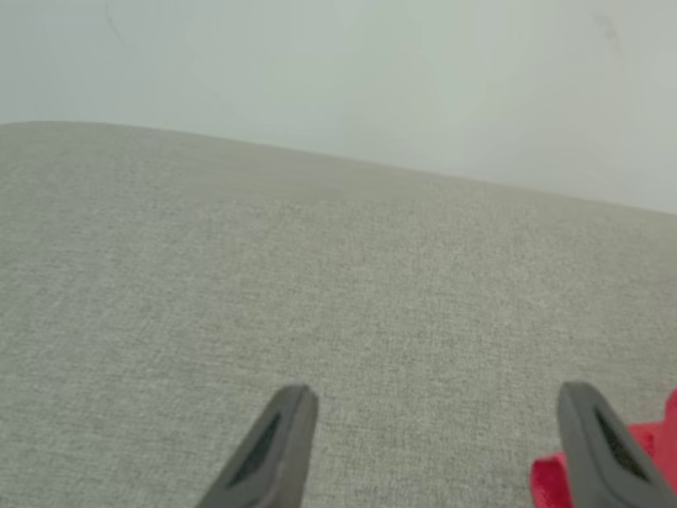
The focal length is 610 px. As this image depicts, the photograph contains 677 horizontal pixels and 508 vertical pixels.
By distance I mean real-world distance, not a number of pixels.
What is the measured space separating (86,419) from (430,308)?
0.13 meters

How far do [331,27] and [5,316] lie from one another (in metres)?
0.38

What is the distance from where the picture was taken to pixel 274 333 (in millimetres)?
231

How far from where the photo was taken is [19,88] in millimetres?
622

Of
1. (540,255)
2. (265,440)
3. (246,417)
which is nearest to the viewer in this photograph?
(265,440)

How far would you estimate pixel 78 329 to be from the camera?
0.23m

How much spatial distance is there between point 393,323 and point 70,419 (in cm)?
11.6

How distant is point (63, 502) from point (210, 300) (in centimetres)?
9.5

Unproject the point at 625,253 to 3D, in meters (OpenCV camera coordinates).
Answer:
(0.149, -0.001, 0.301)

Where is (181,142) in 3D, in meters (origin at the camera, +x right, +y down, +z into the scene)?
(-0.099, -0.071, 0.413)

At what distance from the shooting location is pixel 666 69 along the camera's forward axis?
1.616ft

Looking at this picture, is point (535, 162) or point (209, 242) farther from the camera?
point (535, 162)

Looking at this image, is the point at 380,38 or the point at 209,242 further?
the point at 380,38

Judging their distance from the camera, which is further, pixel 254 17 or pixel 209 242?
pixel 254 17

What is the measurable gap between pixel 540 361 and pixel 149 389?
13.9cm

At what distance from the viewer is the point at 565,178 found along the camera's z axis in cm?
55.1

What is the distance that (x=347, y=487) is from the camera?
176 mm

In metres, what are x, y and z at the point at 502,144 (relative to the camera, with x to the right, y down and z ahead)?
(0.149, -0.099, 0.549)

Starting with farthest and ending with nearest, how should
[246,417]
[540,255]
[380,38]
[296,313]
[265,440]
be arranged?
[380,38] > [540,255] > [296,313] > [246,417] > [265,440]

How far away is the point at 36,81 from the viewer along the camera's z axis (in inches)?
24.24

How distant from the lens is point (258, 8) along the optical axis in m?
0.54

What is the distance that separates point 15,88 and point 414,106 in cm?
37.8

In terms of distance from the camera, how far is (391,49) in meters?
0.53
